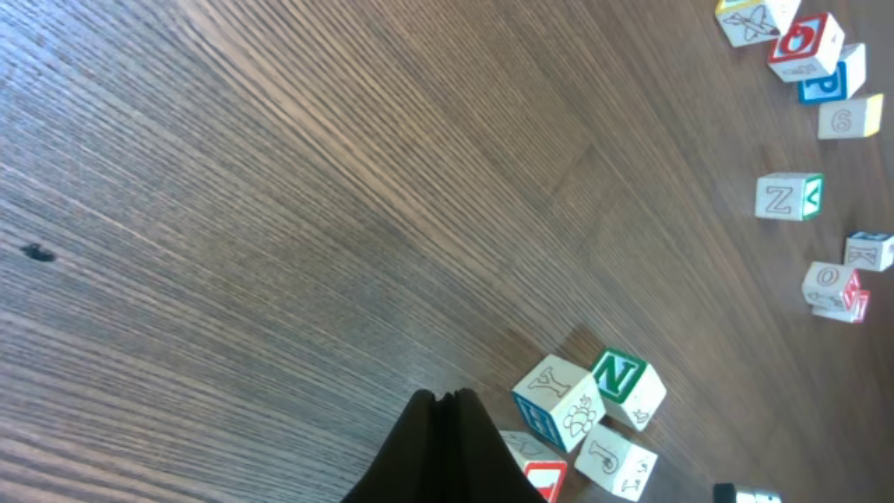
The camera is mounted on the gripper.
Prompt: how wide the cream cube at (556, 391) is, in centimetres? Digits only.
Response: 3.9

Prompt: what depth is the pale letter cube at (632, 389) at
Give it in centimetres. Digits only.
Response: 24.1

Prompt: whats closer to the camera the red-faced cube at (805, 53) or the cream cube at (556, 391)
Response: cream cube

